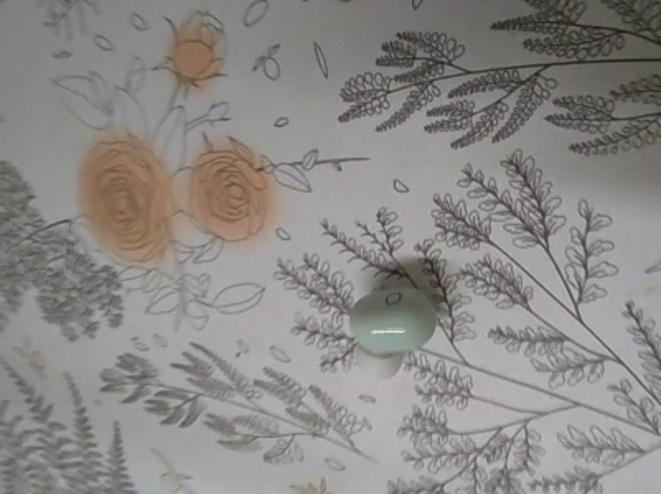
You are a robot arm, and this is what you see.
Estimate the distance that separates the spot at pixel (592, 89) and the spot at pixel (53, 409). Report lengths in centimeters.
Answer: That's roughly 22.8 centimeters.
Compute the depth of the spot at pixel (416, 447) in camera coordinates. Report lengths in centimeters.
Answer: Around 17.3 centimeters.
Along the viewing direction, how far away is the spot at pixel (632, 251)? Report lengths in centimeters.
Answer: Close to 13.4 centimeters.
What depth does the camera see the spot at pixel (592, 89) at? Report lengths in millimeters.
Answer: Its depth is about 131 millimeters.
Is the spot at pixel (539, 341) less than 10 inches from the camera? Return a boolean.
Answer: True
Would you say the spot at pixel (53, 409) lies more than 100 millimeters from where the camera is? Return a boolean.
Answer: True
